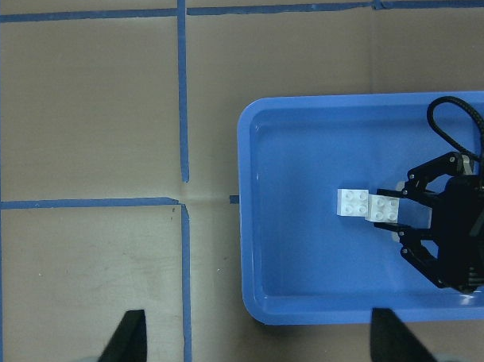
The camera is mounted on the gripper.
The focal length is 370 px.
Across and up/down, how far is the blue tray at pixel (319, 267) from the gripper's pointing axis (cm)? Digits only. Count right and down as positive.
(9.3, 8.3)
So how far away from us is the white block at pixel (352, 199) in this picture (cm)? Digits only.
43.9
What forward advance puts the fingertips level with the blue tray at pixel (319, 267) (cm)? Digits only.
29.0
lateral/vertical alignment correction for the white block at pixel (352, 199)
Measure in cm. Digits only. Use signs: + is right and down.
(12.9, -0.3)
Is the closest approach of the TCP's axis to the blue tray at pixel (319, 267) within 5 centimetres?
no
